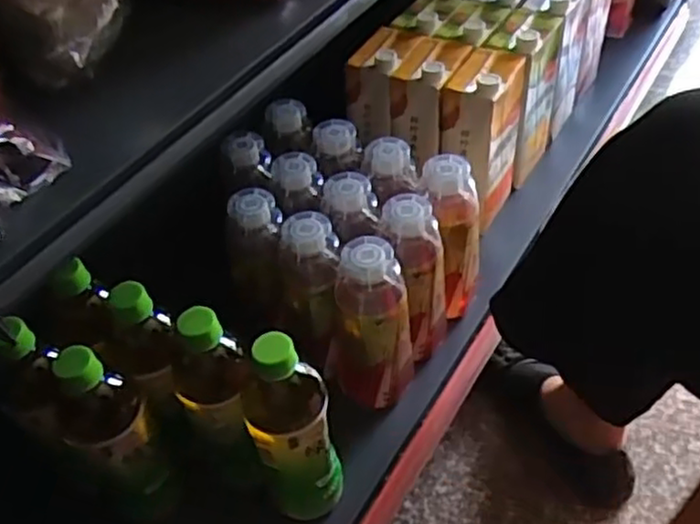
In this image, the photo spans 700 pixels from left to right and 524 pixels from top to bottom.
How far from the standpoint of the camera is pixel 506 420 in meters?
0.862

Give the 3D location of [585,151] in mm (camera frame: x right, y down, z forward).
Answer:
(345, -163, 1030)

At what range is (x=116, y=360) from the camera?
2.014ft

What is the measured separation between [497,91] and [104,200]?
0.530 m

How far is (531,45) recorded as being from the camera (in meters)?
0.813

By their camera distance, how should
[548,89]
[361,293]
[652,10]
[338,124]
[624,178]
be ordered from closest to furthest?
[624,178] → [361,293] → [338,124] → [548,89] → [652,10]

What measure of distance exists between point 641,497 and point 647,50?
2.502ft

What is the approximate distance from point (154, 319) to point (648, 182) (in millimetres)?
408

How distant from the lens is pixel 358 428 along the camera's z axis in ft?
2.379

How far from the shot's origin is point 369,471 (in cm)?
70.1

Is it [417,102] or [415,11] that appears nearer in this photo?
[417,102]

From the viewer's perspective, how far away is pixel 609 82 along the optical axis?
1129 millimetres

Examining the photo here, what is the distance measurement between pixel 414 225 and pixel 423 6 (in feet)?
1.320

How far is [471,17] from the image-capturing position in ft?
2.823

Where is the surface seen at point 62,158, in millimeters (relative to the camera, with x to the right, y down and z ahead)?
(-133, -48, 326)

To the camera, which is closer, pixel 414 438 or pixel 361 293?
pixel 361 293

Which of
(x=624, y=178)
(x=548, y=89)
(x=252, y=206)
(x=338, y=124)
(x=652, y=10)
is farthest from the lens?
(x=652, y=10)

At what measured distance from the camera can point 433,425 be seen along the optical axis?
2.350 ft

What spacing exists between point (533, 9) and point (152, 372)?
650mm

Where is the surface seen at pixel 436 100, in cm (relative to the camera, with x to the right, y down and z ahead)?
(9.7, -18.2, 79.2)

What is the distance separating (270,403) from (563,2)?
0.628 meters

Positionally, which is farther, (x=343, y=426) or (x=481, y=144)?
(x=481, y=144)

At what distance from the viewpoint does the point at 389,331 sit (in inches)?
25.07
